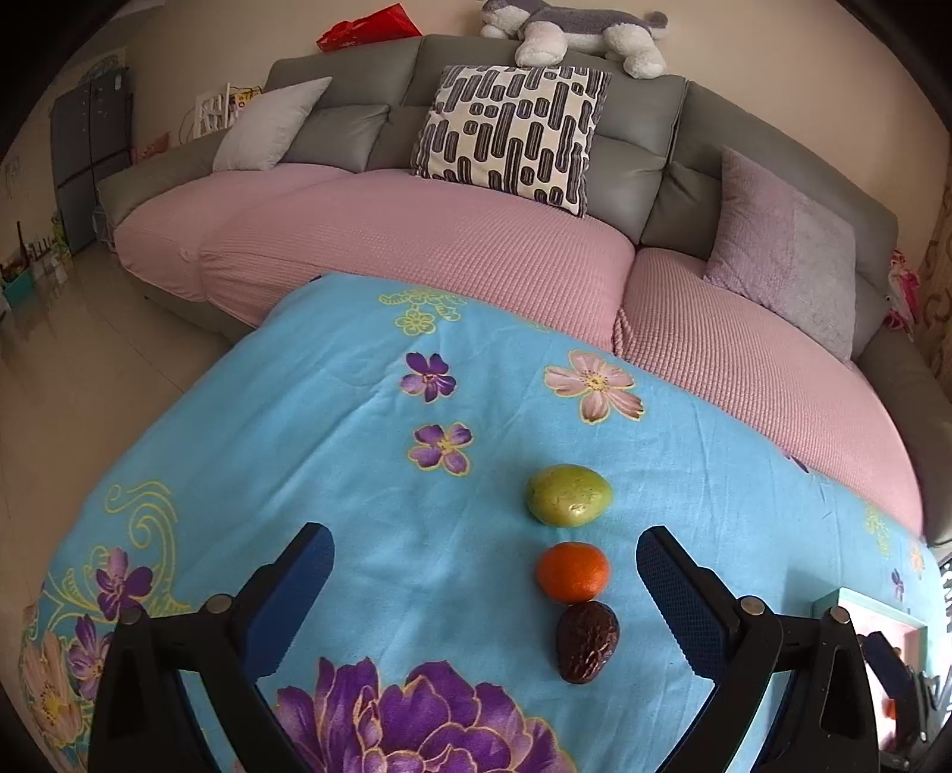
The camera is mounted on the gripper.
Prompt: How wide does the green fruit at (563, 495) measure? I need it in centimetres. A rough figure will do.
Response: 4

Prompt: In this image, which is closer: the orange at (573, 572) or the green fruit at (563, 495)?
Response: orange

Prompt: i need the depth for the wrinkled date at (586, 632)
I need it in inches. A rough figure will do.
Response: 6

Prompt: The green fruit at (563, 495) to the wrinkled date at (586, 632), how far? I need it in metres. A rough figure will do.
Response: 0.08

